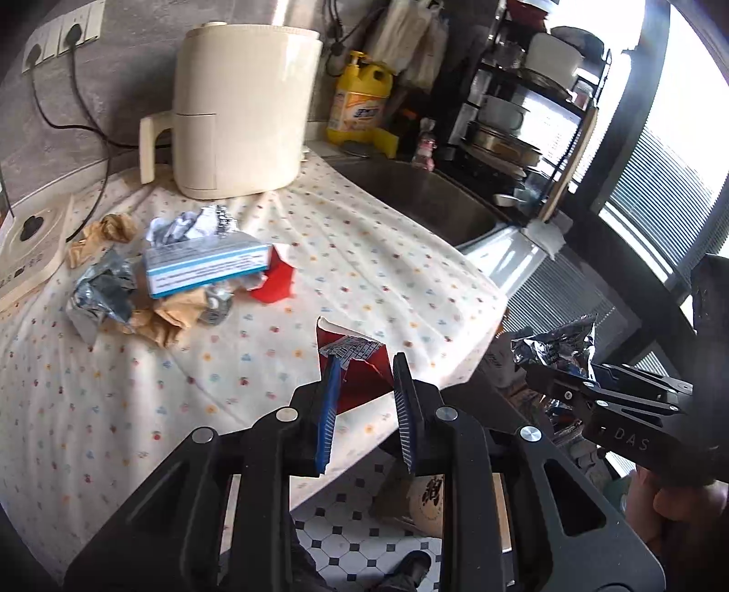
### Does the gap between the lens and the surface at (340, 456) exceed 12cm?
yep

### Compare the depth of the surface at (376, 141) and the surface at (170, 104). Which is farther?
the surface at (376, 141)

### Checking: how far is the surface at (340, 456) from the surface at (170, 104)? (Unit: cm)
about 60.5cm

### Roughly how far is the surface at (226, 331) from the surface at (376, 141) in the actual scene? (Unit: cm)
about 60.6cm

### camera to the surface at (226, 331) distance pls
(Unit: cm)
about 22.3cm

### depth of the surface at (448, 213)
(Unit: cm)
about 64.8cm

